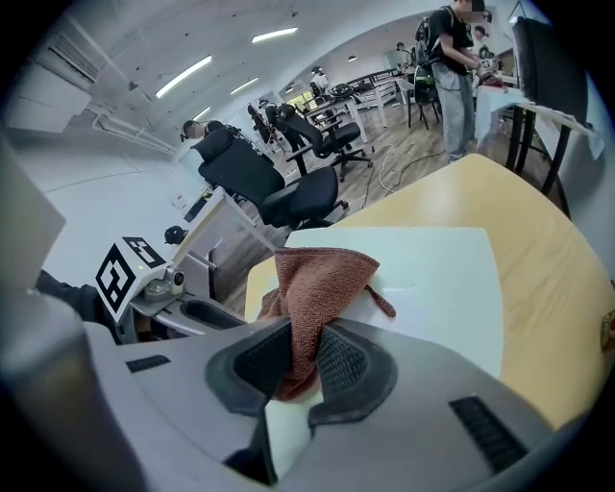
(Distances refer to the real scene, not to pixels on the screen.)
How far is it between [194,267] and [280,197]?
175.5 cm

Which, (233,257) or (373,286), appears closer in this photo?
(373,286)

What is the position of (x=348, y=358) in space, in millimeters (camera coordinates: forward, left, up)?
(63, -22, -61)

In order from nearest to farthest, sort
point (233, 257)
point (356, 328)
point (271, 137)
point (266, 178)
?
1. point (356, 328)
2. point (266, 178)
3. point (233, 257)
4. point (271, 137)

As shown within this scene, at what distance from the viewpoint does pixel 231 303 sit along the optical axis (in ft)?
4.66

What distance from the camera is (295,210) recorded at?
879 mm

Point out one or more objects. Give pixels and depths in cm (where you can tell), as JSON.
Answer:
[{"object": "person", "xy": [456, 59]}, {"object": "board", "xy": [442, 280]}, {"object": "cloth", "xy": [317, 289], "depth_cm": 9.4}]

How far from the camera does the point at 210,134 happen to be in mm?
776

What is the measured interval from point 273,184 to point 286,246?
1.00 m

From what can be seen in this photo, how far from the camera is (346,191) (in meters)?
1.49

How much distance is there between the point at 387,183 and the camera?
1254 mm

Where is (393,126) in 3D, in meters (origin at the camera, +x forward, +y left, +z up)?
(1.913, -1.543, 2.054)

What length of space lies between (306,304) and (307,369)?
0.170 ft

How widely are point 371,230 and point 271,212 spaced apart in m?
0.86

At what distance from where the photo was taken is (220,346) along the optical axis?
55 millimetres

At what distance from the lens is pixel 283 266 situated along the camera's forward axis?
111 mm

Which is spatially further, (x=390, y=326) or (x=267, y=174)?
(x=267, y=174)

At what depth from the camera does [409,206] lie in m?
0.21
